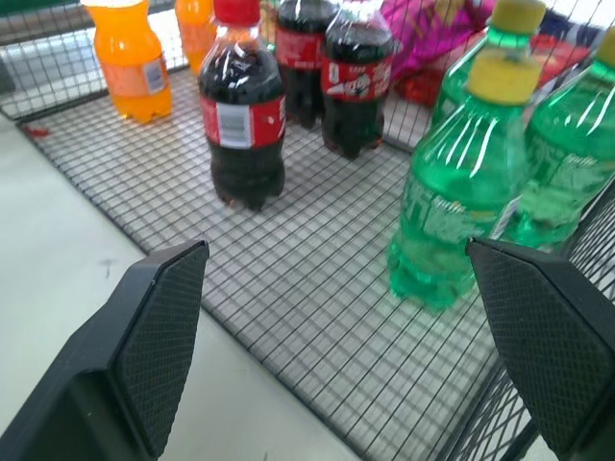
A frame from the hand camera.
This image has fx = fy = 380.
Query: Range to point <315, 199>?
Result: 33.8cm
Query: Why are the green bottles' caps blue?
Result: The caps on the green bottles are yellow, not blue.
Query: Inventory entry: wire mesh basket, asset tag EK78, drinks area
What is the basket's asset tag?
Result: EK78
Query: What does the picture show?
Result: A gripper's two dark jaws reach toward a wire mesh basket holding bottles of cola, orange drink and green-bottled soda.
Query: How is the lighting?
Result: Bright, somewhat washed out
